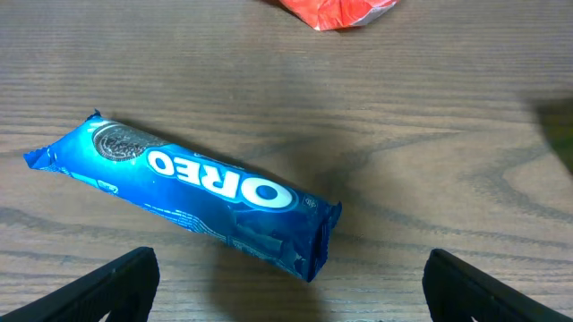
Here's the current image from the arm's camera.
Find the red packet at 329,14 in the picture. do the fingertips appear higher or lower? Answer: Lower
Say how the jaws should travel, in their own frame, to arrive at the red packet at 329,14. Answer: Right: 3.4 cm, then up: 7.6 cm, then forward: 19.6 cm
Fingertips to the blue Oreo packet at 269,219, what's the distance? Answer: About 6.3 cm
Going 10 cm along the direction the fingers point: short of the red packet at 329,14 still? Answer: Yes
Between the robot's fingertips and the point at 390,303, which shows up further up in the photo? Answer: The robot's fingertips
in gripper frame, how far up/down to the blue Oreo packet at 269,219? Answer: Down: 2.6 cm
